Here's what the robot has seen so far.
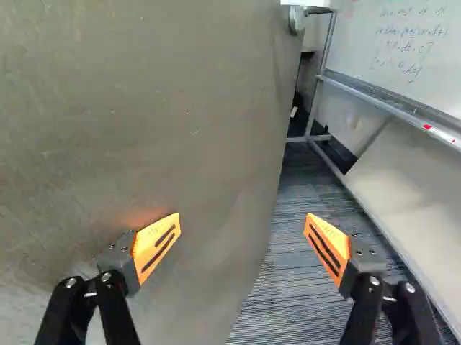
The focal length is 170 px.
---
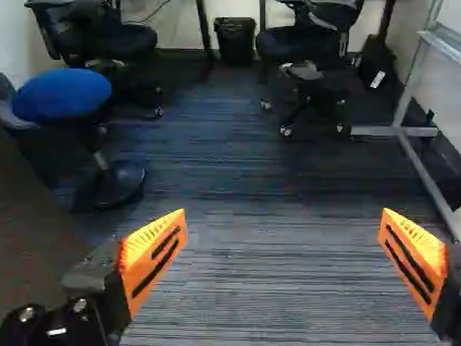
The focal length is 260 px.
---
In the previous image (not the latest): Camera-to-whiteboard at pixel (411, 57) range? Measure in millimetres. 701mm.
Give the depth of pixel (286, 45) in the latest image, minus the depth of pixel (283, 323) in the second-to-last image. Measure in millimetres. 660mm.
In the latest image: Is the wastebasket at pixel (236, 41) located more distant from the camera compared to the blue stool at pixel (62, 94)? Yep.
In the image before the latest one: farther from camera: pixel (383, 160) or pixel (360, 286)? Pixel (383, 160).
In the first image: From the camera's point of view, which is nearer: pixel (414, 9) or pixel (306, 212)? Pixel (414, 9).
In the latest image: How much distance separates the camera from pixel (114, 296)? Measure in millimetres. 127mm.
